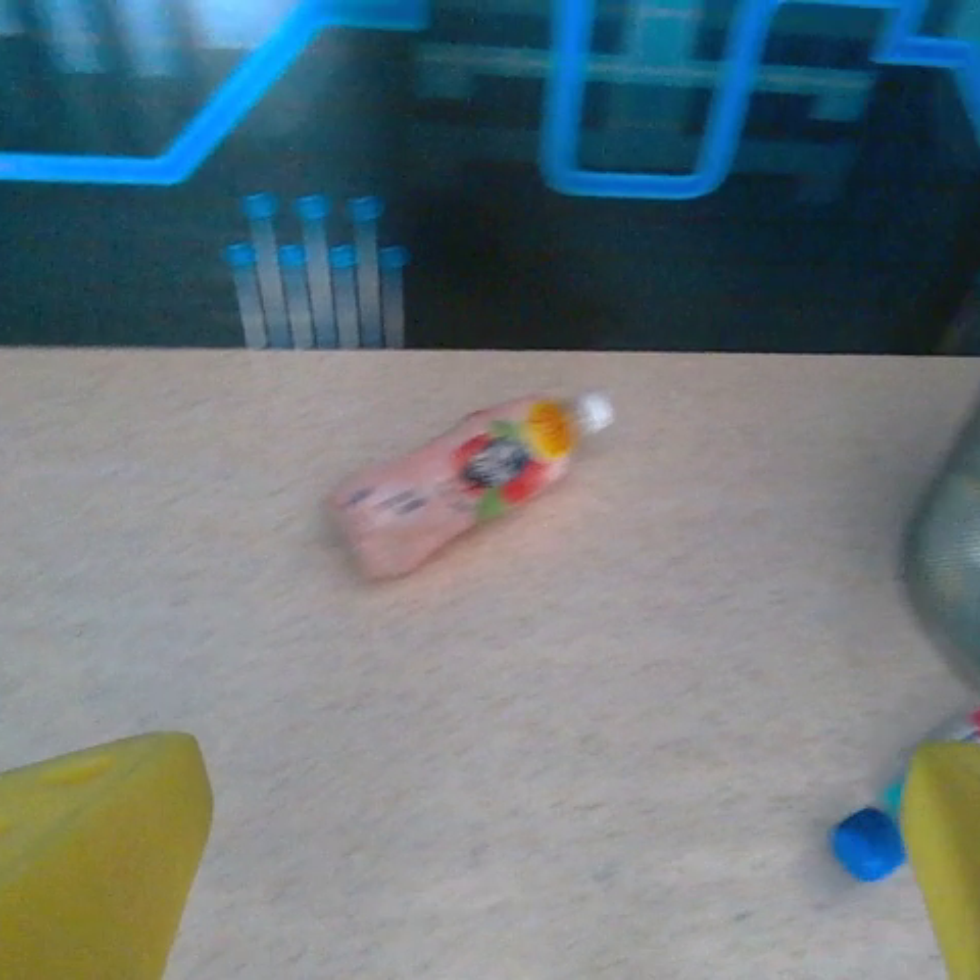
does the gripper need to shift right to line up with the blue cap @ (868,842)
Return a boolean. True
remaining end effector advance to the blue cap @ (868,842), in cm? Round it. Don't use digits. Twenty centimetres
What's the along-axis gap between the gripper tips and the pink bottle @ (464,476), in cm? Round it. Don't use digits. Thirty-eight centimetres
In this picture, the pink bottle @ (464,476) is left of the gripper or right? Left
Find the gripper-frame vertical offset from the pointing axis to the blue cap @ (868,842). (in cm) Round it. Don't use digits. Twenty-five centimetres down
